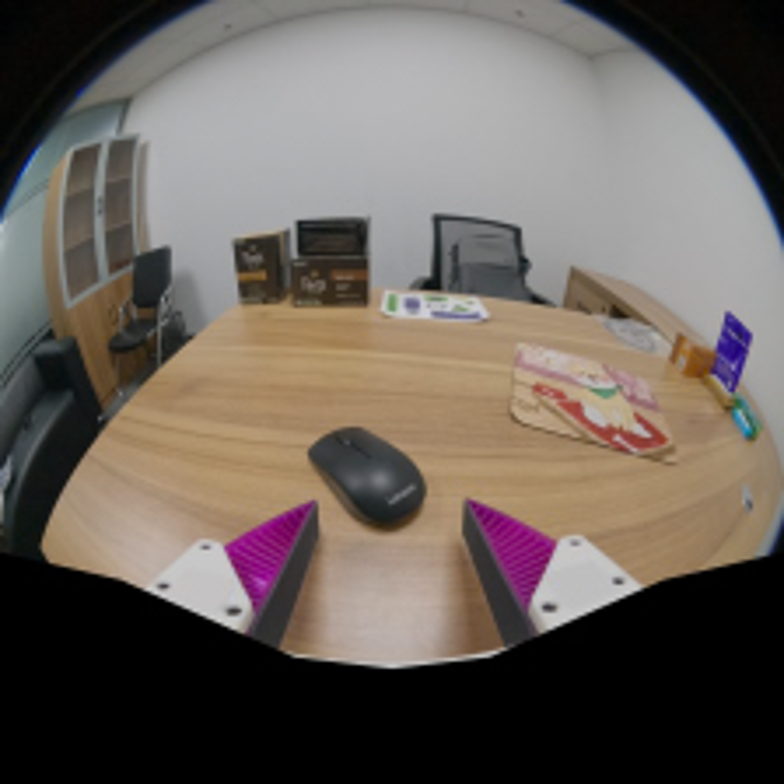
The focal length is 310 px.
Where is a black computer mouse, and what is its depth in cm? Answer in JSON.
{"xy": [365, 474], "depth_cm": 22.0}
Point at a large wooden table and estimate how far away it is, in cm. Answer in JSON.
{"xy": [246, 404], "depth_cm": 32.2}
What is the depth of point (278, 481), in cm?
24.2
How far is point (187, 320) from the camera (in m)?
1.897
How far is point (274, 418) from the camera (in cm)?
30.6
